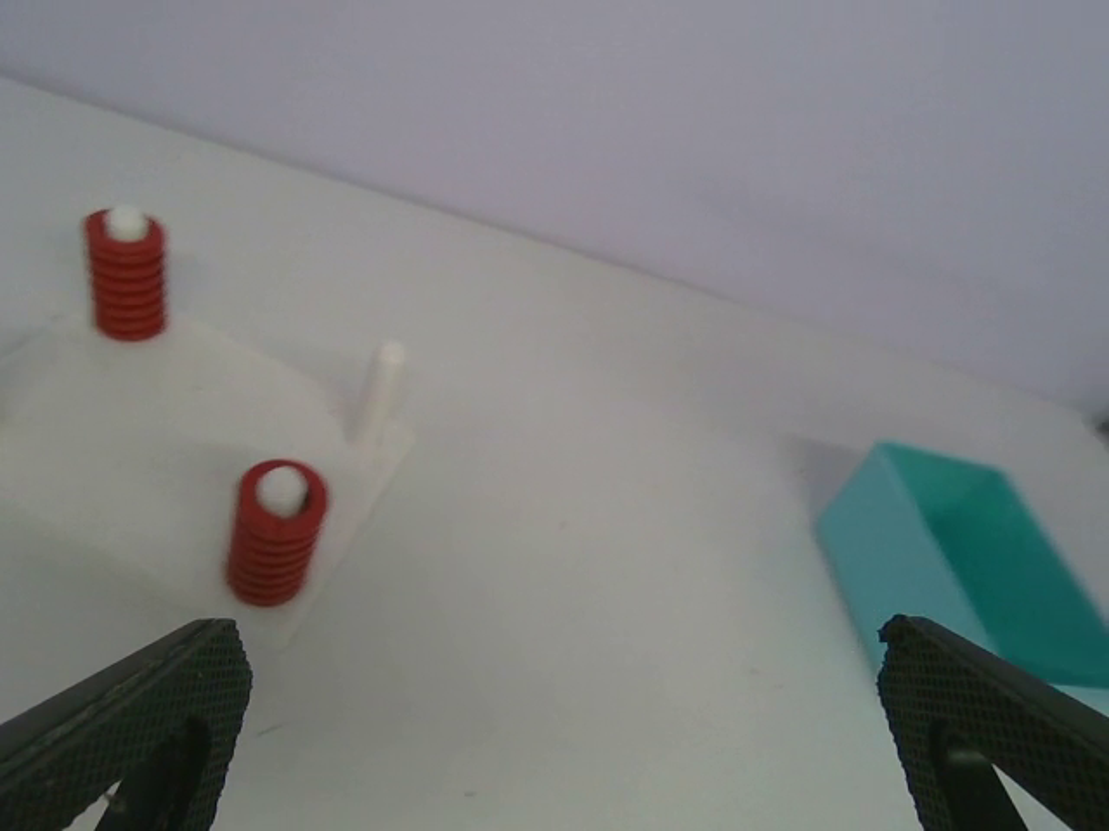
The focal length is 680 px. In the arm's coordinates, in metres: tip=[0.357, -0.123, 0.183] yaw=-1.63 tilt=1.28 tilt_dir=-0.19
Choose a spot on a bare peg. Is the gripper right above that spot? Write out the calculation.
Bare peg: pixel (385, 385)
Where the gripper would land: below the image
Gap right in the image: about -0.028 m
Gap up in the image: about 0.172 m
Image right, in the arm's axes = (cos(yaw), sin(yaw)) = (cos(-1.63), sin(-1.63)) = (-0.059, -0.998)
Image up, in the arm's axes = (-sin(yaw), cos(yaw)) = (0.998, -0.059)
Move = gap right * image right + gap up * image up = -0.028 * (-0.059, -0.998) + 0.172 * (0.998, -0.059) = (0.173, 0.018) m
Goal = tip + move = (0.357, -0.123) + (0.173, 0.018) = (0.530, -0.105) m
Distance to move = sqrt(0.173^2 + 0.018^2) = 0.174 m
Lined up (within 0.02 m)? 0.174 >= 0.02, so no
